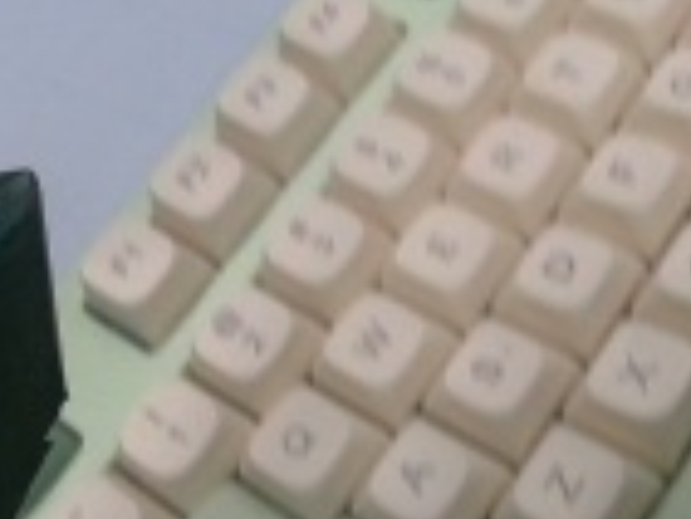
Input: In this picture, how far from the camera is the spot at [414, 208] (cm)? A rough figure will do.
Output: 17 centimeters
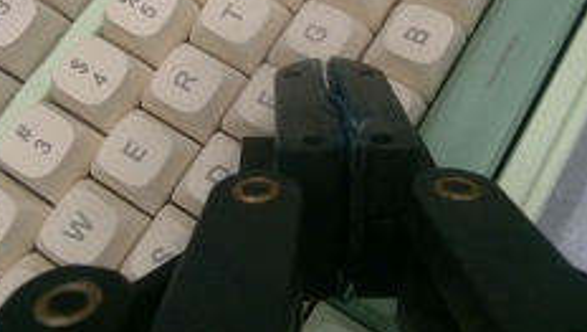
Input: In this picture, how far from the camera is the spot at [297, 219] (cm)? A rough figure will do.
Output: 7 centimeters
